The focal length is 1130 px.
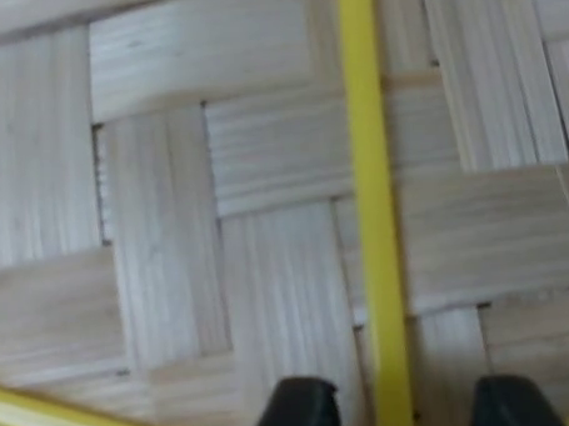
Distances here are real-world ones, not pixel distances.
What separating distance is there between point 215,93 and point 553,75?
1.67 inches

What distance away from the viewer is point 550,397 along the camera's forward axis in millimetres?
128

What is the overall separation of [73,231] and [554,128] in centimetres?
6.2

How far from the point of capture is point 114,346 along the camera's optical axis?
0.469 ft

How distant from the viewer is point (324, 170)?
13.8cm

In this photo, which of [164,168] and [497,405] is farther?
[164,168]

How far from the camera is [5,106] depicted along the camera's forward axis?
6.02 inches

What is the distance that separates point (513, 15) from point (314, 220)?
3.6 cm

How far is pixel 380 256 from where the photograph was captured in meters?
0.131

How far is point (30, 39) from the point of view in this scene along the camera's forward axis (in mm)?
154

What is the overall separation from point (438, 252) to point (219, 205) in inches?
1.13

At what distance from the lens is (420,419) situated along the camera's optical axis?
0.424 feet

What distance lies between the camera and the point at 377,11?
145 millimetres

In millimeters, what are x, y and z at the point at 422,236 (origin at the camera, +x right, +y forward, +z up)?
(16, 132, -3)

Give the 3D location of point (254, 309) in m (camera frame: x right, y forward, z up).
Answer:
(-0.004, 0.137, -0.012)

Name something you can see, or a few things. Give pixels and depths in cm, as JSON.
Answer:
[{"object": "lid", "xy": [165, 76], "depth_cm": 14.6}]

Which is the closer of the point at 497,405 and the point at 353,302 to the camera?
the point at 497,405
